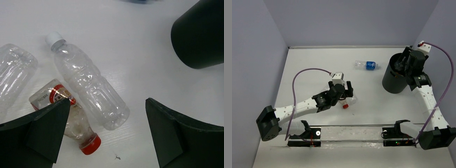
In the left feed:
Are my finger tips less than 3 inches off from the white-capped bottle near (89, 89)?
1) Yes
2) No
2
